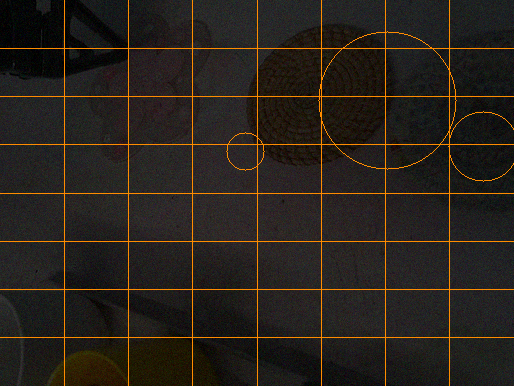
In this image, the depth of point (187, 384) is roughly 9 inches.
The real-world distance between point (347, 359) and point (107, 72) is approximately 14 inches.
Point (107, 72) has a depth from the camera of 15 inches.
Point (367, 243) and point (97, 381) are 8 inches apart.
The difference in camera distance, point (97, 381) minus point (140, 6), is -7 inches.
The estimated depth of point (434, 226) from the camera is 10 inches.
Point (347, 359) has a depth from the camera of 10 inches.
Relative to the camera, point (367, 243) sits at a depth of 10 inches.
